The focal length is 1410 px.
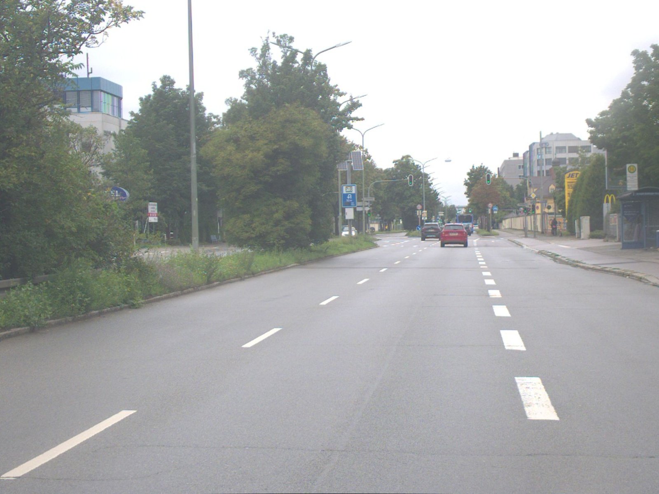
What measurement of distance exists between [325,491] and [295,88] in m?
46.0

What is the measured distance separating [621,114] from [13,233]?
177 ft

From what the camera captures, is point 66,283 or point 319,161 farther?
point 319,161

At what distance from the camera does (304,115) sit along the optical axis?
5267 centimetres

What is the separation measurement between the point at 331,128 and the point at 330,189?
20.4 feet

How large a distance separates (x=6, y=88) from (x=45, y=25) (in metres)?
1.00

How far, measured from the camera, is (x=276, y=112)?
54056 mm

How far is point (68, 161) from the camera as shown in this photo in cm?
2019

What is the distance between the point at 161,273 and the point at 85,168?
4717 millimetres

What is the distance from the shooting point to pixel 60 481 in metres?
8.27

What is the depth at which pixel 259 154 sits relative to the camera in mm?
52266

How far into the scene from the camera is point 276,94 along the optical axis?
55019mm

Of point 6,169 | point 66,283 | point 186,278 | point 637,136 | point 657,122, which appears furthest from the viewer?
point 637,136

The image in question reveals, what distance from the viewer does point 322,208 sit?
53.1 metres

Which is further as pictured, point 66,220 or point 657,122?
point 657,122

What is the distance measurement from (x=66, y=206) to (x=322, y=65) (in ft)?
110

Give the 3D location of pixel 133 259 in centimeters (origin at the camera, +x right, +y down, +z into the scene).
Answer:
(-365, 23, 2630)

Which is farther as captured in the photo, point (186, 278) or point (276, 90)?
point (276, 90)

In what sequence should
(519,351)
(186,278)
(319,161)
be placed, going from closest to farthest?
(519,351) < (186,278) < (319,161)

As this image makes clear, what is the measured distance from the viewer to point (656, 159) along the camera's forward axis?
2511 inches

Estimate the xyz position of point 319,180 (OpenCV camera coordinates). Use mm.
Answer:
(-365, -2506, 53037)

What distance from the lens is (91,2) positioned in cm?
2058

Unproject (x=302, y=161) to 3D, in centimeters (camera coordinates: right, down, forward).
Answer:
(-103, -316, 5263)
